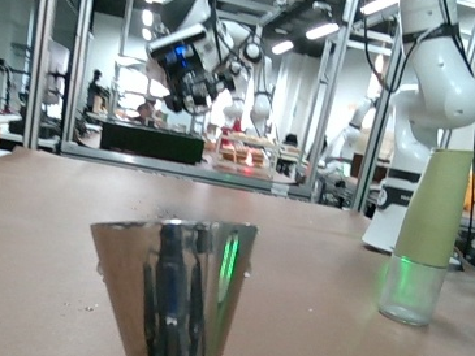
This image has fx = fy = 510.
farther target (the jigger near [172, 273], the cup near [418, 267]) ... the cup
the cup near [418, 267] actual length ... 22.9 centimetres
